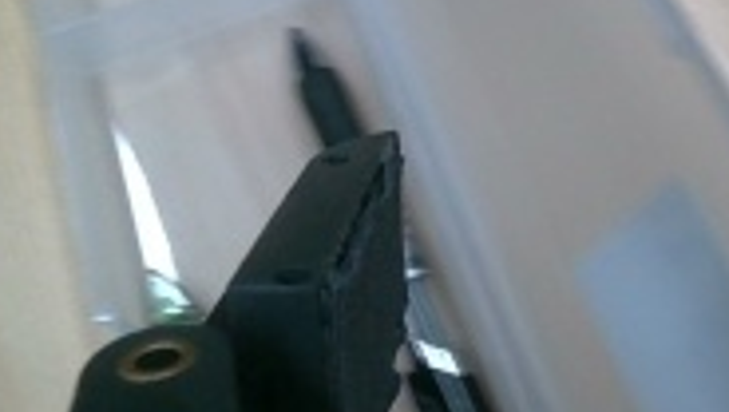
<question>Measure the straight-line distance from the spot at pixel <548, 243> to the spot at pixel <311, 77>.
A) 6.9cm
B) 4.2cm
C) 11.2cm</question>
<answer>A)</answer>
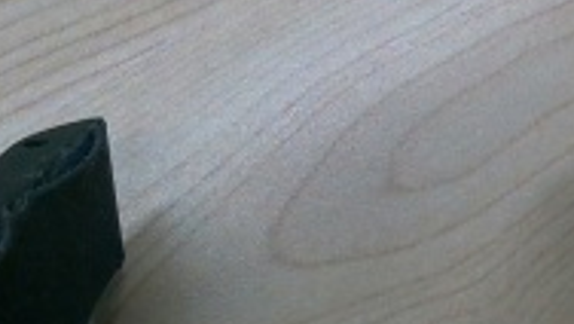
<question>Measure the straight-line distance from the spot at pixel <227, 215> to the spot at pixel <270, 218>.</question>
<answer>0.7cm</answer>
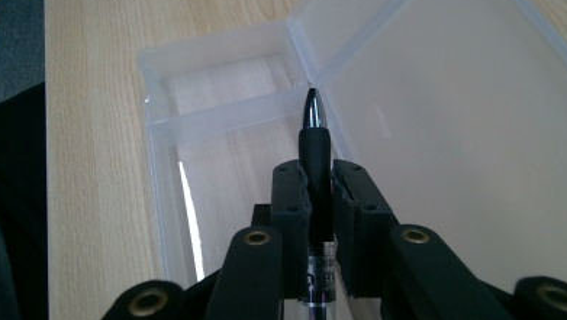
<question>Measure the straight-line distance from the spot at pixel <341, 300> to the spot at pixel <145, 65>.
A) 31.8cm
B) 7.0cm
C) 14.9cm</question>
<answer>C)</answer>
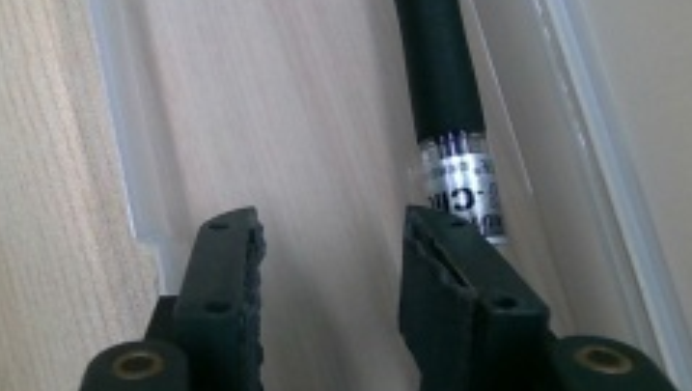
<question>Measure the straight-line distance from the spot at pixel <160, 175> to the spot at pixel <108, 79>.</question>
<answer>2.2cm</answer>
